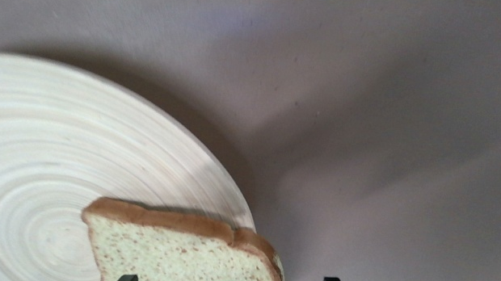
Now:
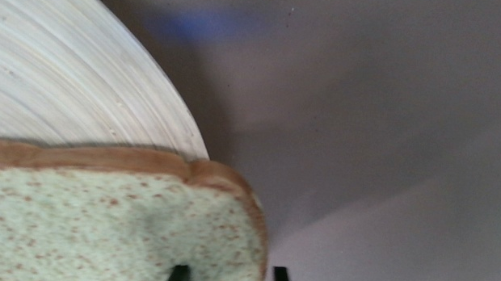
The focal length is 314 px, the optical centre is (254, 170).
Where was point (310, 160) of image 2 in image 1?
[331, 213]
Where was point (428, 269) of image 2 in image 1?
out of view
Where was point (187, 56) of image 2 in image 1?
[242, 150]
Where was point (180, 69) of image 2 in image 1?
[238, 158]
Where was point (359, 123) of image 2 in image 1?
[367, 187]
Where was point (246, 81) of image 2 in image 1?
[282, 163]
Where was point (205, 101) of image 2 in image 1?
[254, 176]
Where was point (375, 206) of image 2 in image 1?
[386, 247]
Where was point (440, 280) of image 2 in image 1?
out of view
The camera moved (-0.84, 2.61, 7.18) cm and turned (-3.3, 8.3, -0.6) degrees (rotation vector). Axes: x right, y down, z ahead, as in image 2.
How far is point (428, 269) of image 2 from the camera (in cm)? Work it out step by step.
Match in image 1: out of view, so can't triangulate
Depth ≈ 23.9 cm
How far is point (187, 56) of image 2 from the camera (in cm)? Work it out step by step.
Match in image 1: (242, 150)
Lens distortion: small
With the camera's turn undone = (242, 150) rotated by (3.3, -8.3, 0.6) degrees = (196, 131)
Disparity in y = 131 - 56 = 75 px
Pixels from centre = 131 - 170 = -39 px
Depth = (focal length * move down - pixels from centre * move ahead) / disparity = (314 * 2.61 - (-39) * 7.18) / 75 = (819.54 - (-280.02)) / 75 = 1099.56 / 75 = 14.7 cm
